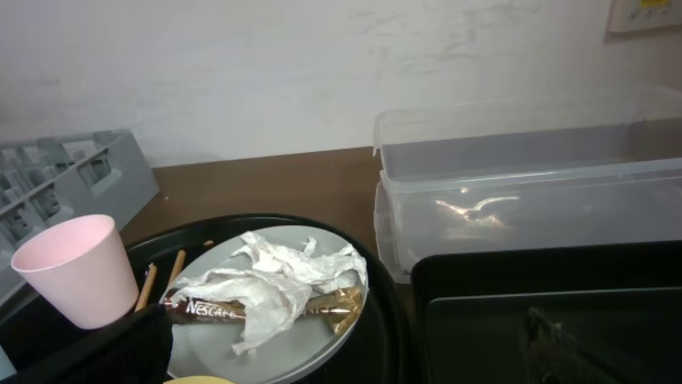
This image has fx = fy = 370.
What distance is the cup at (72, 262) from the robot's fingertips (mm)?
roughly 287 mm
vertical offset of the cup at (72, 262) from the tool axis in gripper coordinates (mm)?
down by 99 mm
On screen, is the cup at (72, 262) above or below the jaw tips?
above
